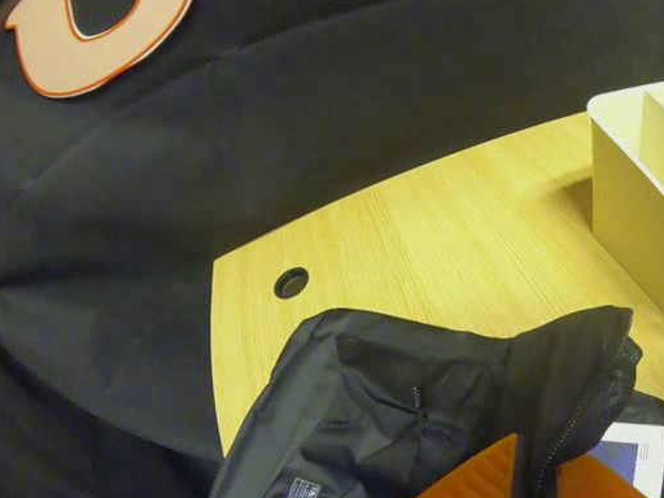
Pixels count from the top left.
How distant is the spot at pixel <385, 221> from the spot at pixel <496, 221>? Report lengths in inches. 6.6in
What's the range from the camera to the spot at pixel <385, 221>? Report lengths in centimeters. 62.0cm
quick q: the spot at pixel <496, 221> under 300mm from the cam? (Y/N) N
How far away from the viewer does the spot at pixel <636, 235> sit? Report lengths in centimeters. 33.0cm
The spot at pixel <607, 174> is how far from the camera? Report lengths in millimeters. 344mm
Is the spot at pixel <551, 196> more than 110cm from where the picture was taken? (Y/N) N
